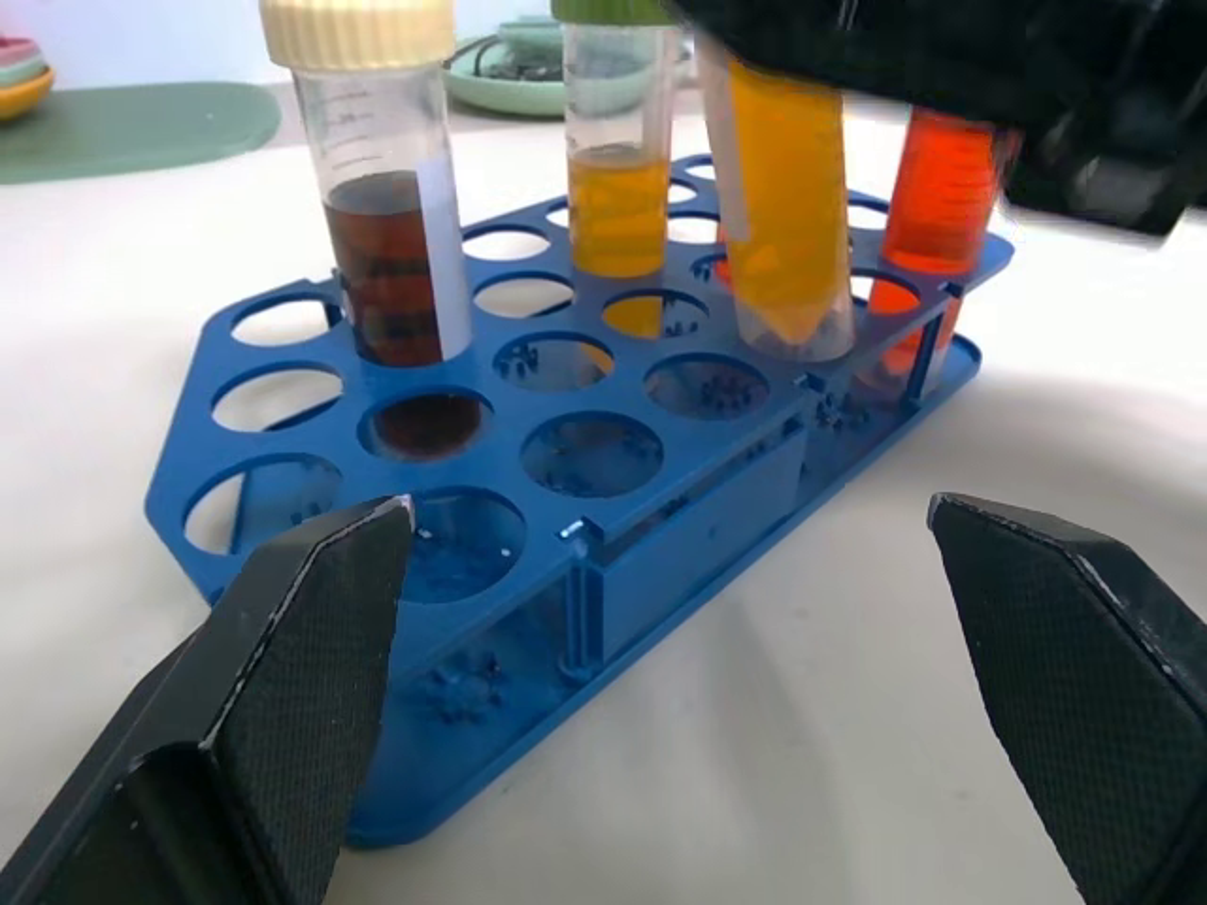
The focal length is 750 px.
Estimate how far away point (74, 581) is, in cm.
17.8
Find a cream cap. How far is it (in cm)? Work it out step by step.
Position in the image: (315, 36)
Edge pixels: (266, 35), (453, 35)
Span in pixels = 453 - 266 = 187 px
Real span ≈ 3.3 cm
Depth = focal length × real span / span in pixels = 750 × 3.3 / 187 = 13.2 cm
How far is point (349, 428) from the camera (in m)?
0.155
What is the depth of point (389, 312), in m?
0.164
